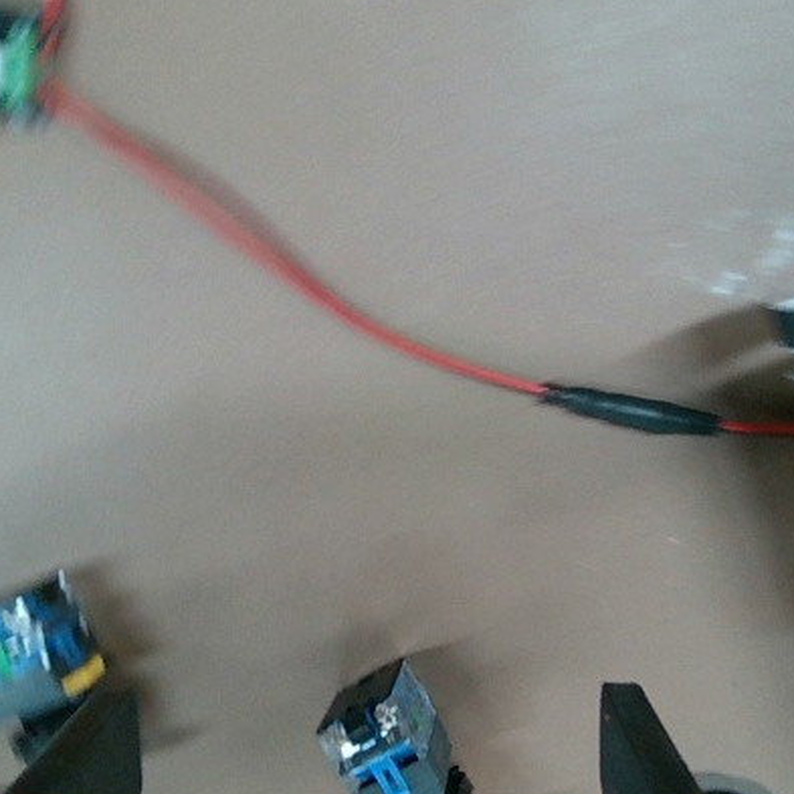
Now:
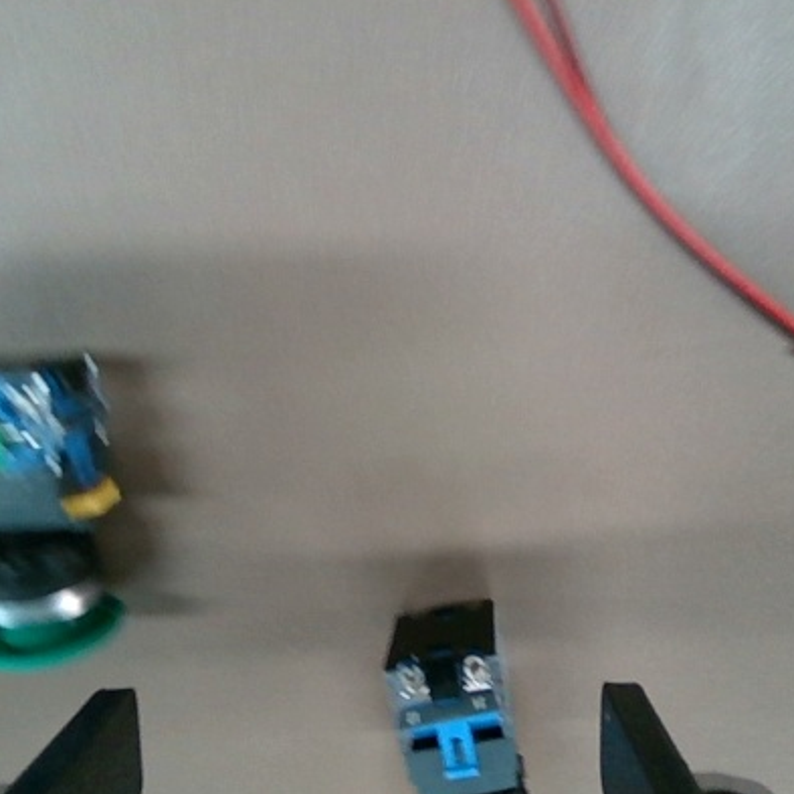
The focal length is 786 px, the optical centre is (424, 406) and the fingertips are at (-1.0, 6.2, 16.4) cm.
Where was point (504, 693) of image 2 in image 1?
[417, 725]
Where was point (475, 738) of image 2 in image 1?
[400, 766]
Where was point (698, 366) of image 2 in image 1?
[474, 436]
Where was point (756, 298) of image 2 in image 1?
[489, 376]
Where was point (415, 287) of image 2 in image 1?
[256, 449]
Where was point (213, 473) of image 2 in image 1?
[171, 628]
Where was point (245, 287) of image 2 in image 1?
[146, 490]
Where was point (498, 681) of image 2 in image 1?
[403, 717]
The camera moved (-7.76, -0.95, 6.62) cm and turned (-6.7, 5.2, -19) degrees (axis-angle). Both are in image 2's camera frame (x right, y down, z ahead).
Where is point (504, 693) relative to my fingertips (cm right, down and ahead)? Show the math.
In image 1: (417, 725)
Lens distortion: small
Corrected for the turn = (417, 725) rotated by (6.7, -5.2, 19) degrees = (262, 596)
Parallax in x = 262 − 504 = -242 px
Pixels from centre = 262 − 424 = -162 px
Depth = (focal length × move right − pixels from centre × move ahead) / parallax = (786 × (-7.76) − (-162) × 6.62) / (-242) = (-6099.36 − (-1072.44)) / (-242) = -5026.92 / (-242) = 20.8 cm
Right of the camera = (x − centre x) × depth / focal length = (504 − 424) × 20.8 / 786 = 2.1 cm
Down from the camera = (y − centre y) × depth / focal length = (693 − 406) × 20.8 / 786 = 7.6 cm
From the fingertips = (right, down, depth) − fingertips = (2.1, 7.6, 20.8) − (-1.0, 6.2, 16.4) = (3.1, 1.4, 4.4) cm
If I closed now, would that point be between the fingertips? no
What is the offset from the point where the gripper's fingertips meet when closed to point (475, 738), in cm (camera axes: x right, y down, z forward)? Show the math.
In image 1: (400, 766)
Lens distortion: small
Corrected for the turn = (400, 766) rotated by (6.7, -5.2, 19) degrees = (234, 628)
Parallax in x = 234 − 475 = -241 px
Pixels from centre = 234 − 424 = -190 px
Depth = (focal length × move right − pixels from centre × move ahead) / parallax = (786 × (-7.76) − (-190) × 6.62) / (-241) = (-6099.36 − (-1257.8)) / (-241) = -4841.56 / (-241) = 20.1 cm
Right of the camera = (x − centre x) × depth / focal length = (475 − 424) × 20.1 / 786 = 1.3 cm
Down from the camera = (y − centre y) × depth / focal length = (738 − 406) × 20.1 / 786 = 8.5 cm
From the fingertips = (right, down, depth) − fingertips = (1.3, 8.5, 20.1) − (-1.0, 6.2, 16.4) = (2.3, 2.3, 3.7) cm
If I closed now, would that point be between the fingertips? no
